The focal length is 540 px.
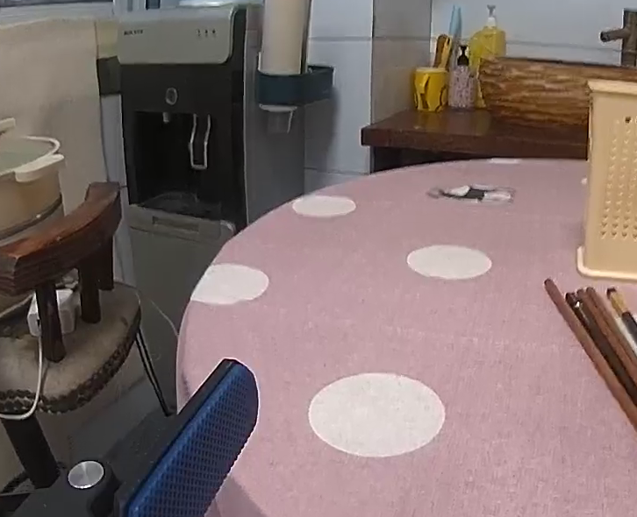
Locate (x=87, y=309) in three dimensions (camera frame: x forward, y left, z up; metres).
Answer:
(0.588, 0.274, -0.063)

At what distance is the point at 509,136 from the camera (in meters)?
0.963

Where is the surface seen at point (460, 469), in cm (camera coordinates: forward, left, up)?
(22.9, -6.0, -9.8)

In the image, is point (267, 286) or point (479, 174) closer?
point (267, 286)

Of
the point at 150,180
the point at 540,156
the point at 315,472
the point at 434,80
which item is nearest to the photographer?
the point at 315,472

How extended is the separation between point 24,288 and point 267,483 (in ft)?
1.117

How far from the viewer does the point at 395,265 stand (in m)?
0.446

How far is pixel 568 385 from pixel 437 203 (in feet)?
1.136

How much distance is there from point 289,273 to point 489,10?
1.121 m

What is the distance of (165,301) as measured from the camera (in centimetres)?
121.8

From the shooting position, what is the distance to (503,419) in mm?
257

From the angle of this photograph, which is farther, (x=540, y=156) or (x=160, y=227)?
(x=160, y=227)

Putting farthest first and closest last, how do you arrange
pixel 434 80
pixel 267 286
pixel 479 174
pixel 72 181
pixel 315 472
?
pixel 434 80 > pixel 72 181 > pixel 479 174 > pixel 267 286 > pixel 315 472

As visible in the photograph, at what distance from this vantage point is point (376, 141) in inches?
42.19

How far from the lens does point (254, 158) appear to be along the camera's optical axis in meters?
1.046

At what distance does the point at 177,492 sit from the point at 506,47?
144.2cm

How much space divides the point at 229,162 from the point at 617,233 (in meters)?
0.779

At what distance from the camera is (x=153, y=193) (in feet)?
3.773

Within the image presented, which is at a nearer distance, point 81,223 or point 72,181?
point 81,223

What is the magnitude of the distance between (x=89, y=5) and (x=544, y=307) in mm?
1102

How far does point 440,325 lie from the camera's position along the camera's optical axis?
1.150ft

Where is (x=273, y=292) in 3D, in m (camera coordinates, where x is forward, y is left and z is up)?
(0.412, 0.035, -0.026)

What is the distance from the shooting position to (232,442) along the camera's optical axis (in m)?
0.107
